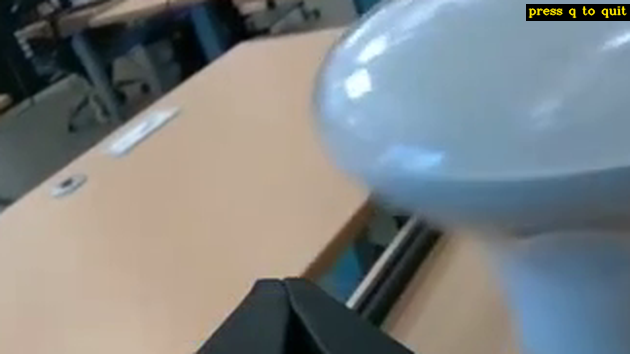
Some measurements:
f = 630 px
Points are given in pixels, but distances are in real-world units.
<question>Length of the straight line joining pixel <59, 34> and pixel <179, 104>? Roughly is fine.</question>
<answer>7 ft</answer>
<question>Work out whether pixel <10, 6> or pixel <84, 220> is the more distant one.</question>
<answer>pixel <10, 6></answer>
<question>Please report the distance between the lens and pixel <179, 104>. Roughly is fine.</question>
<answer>4 ft</answer>
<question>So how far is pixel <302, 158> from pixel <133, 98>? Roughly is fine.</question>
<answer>10 ft</answer>
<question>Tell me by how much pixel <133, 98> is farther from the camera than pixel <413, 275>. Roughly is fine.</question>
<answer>10 ft</answer>
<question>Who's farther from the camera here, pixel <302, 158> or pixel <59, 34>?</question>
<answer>pixel <59, 34></answer>
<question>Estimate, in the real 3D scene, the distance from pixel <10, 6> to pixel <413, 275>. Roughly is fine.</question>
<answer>12 ft</answer>
